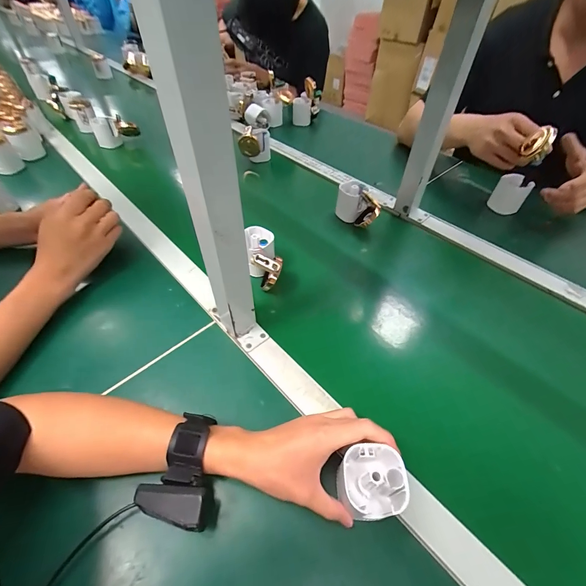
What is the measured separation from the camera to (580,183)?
53.3 centimetres

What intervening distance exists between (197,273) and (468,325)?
462 millimetres

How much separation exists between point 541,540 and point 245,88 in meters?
1.338

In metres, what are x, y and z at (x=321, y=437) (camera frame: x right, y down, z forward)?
(0.027, 0.136, 0.283)

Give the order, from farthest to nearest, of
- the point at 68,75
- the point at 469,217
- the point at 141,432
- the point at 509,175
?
the point at 68,75 > the point at 469,217 > the point at 509,175 > the point at 141,432

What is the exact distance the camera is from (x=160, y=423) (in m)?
0.307

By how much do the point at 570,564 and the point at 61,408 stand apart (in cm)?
57.5

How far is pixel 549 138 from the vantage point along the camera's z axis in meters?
0.485

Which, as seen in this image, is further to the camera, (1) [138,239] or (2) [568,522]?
(1) [138,239]

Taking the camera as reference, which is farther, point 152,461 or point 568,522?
point 568,522

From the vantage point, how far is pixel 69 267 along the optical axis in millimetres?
449

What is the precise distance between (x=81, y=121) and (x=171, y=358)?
0.935m

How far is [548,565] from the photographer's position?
0.340m

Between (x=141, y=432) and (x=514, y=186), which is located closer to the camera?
(x=141, y=432)

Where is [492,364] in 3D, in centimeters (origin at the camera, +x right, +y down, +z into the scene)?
(30.3, 10.9, 45.6)

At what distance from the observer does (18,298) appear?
0.419 meters

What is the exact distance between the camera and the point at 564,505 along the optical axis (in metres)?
0.361

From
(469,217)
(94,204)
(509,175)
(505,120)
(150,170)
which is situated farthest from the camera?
(150,170)

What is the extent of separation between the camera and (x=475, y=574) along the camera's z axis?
0.899ft

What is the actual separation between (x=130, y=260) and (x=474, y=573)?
1.999ft

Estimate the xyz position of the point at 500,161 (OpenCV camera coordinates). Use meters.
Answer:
(0.413, -0.261, 0.598)

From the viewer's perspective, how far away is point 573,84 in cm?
66.7

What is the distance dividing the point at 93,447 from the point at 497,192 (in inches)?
32.52
